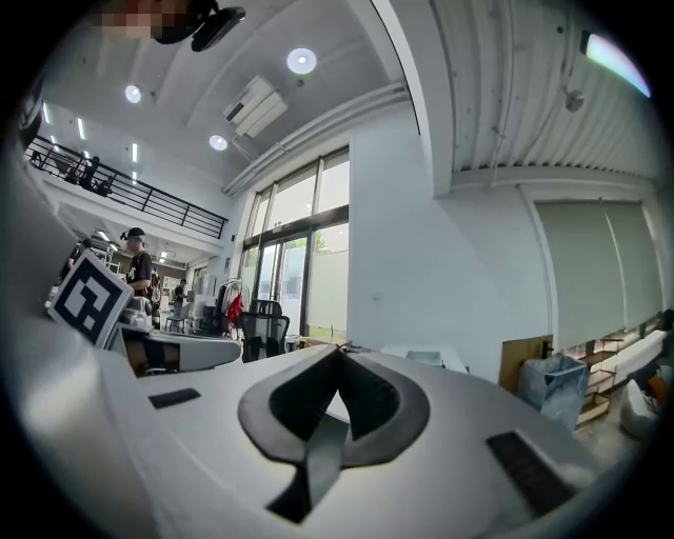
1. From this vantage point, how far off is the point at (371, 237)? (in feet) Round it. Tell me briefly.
About 7 ft from the camera.
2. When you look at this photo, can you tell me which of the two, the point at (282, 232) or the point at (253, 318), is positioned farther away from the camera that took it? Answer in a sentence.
The point at (282, 232) is the more distant one.
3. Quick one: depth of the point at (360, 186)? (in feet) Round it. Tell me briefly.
8 ft or so.
